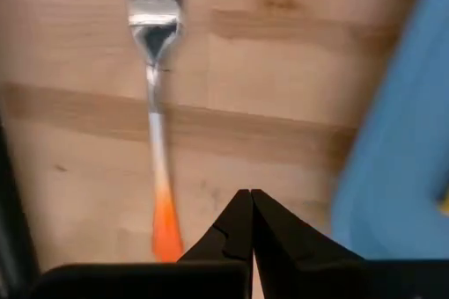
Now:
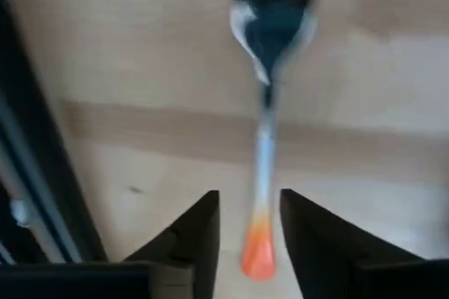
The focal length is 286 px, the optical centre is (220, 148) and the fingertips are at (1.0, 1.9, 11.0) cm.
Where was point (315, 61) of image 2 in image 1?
[188, 55]
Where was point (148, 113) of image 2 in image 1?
[71, 95]
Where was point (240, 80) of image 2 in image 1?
[135, 68]
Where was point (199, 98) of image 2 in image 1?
[107, 83]
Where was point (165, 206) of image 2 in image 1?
[86, 185]
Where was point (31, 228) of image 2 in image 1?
out of view
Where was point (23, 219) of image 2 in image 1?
out of view
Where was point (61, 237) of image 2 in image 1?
out of view
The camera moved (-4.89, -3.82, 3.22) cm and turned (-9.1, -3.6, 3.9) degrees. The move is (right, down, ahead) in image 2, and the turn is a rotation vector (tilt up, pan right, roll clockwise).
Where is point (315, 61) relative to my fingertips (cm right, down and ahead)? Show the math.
In image 1: (188, 55)
Lens distortion: small
Without the rotation = (188, 55) rotated by (9.1, 3.6, -3.9) degrees = (196, 4)
Shift in x = 196 - 315 = -119 px
Pixels from centre = 196 - 220 = -24 px
Depth = (focal length * move right - pixels from centre * move ahead) / shift = (286 * (-4.89) - (-24) * 3.22) / (-119) = (-1398.54 - (-77.28)) / (-119) = -1321.26 / (-119) = 11.1 cm
Right of the camera = (x - centre x) * depth / focal length = (315 - 220) * 11.1 / 286 = 3.7 cm
Down from the camera = (y - centre y) * depth / focal length = (61 - 148) * 11.1 / 286 = -3.4 cm
Offset = (right, down, depth) - fingertips = (3.7, -3.4, 11.1) - (1.0, 1.9, 11.0) = (2.7, -5.3, 0.1) cm
If I closed now, would that point be between the fingertips? no
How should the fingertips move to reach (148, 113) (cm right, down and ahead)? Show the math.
In image 1: (71, 95)
Lens distortion: small
Without the rotation = (71, 95) rotated by (9.1, 3.6, -3.9) degrees = (83, 59)
Shift in x = 83 - 148 = -65 px
Pixels from centre = 83 - 220 = -137 px
Depth = (focal length * move right - pixels from centre * move ahead) / shift = (286 * (-4.89) - (-137) * 3.22) / (-65) = (-1398.54 - (-441.14)) / (-65) = -957.4 / (-65) = 14.7 cm
Right of the camera = (x - centre x) * depth / focal length = (148 - 220) * 14.7 / 286 = -3.7 cm
Down from the camera = (y - centre y) * depth / focal length = (113 - 148) * 14.7 / 286 = -1.8 cm
Offset = (right, down, depth) - fingertips = (-3.7, -1.8, 14.7) - (1.0, 1.9, 11.0) = (-4.7, -3.7, 3.7) cm
If I closed now, would that point be between the fingertips? no
